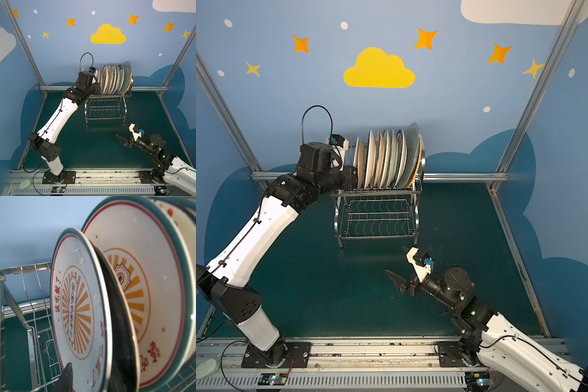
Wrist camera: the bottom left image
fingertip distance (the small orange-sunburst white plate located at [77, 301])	6.4 cm
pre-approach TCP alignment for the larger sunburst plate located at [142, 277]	4.3 cm to the right, 5.9 cm up
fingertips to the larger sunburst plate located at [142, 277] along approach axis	3.3 cm
